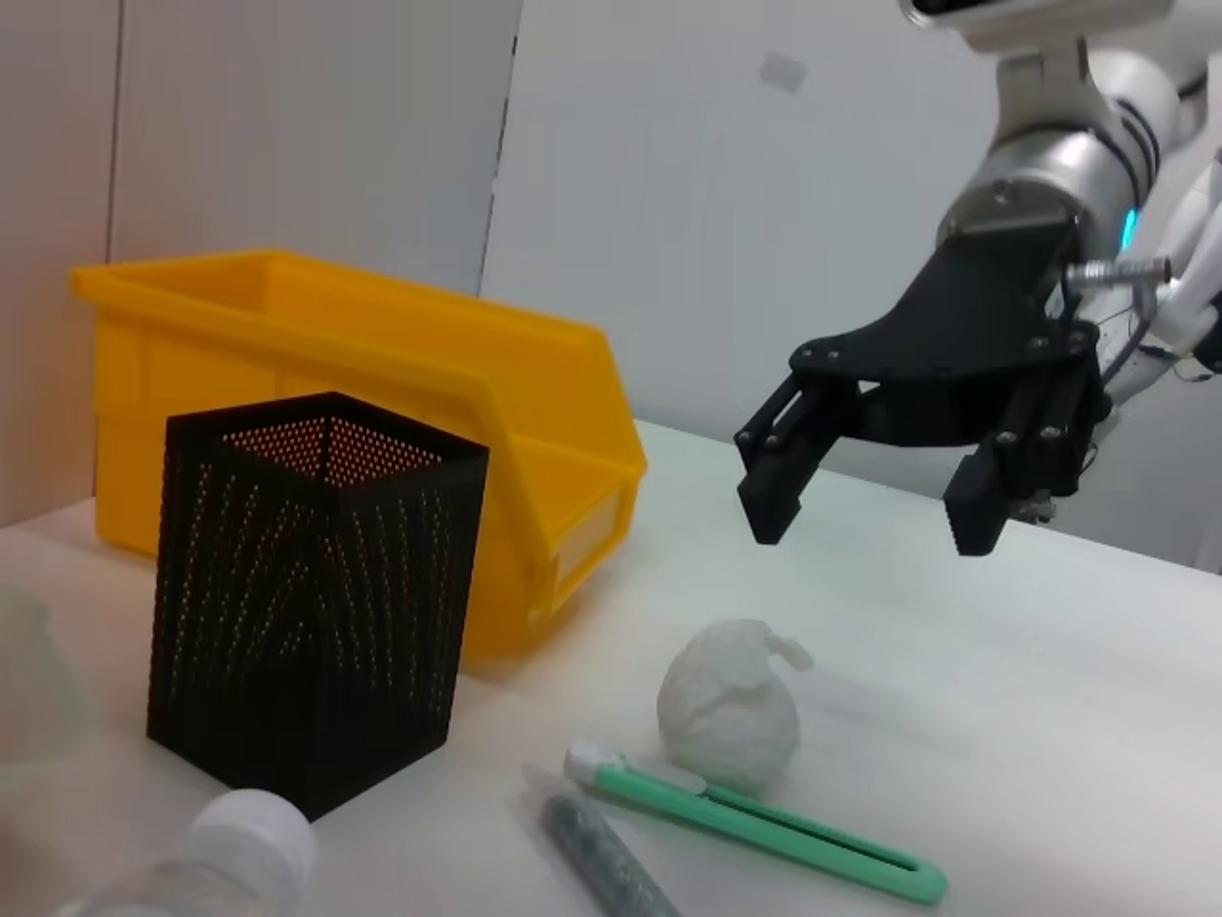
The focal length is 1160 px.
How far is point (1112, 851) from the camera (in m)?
0.42
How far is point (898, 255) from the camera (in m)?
0.82
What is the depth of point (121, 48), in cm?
50.3
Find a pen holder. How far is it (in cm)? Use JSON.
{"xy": [319, 514], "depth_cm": 32.2}
